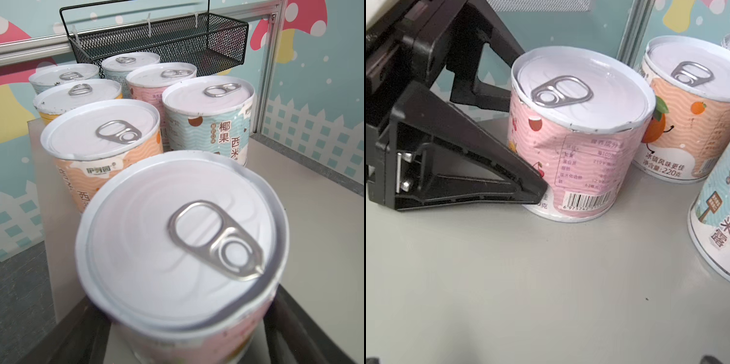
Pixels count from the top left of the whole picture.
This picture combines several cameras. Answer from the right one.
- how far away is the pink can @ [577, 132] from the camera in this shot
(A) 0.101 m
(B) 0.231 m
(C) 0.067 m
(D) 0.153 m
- D
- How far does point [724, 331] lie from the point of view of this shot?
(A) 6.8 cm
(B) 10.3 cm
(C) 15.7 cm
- C
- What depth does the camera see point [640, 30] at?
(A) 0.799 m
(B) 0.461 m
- A
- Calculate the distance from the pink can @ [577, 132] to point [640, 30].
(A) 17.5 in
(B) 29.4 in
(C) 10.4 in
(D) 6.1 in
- B
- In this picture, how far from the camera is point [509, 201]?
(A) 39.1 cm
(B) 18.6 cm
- B
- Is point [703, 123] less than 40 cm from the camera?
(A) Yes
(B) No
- A
